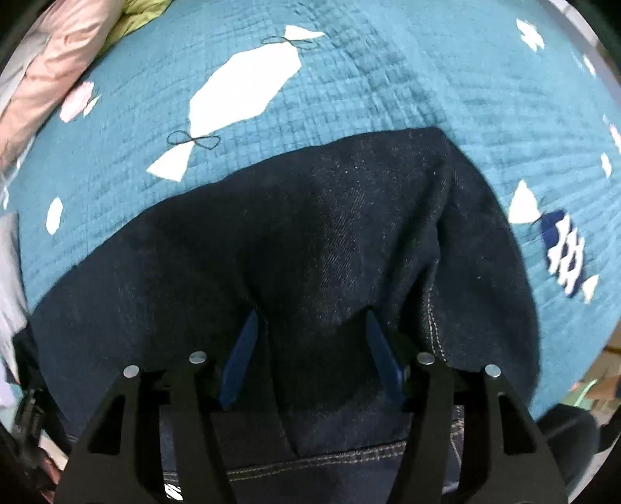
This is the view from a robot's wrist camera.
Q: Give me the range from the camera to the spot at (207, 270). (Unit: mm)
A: 114 millimetres
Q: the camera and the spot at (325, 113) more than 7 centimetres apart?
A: yes
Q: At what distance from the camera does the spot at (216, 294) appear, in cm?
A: 11.2 centimetres
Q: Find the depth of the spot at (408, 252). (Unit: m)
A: 0.107 metres
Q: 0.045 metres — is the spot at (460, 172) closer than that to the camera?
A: no
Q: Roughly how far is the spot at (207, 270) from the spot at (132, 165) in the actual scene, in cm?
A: 11.2 centimetres
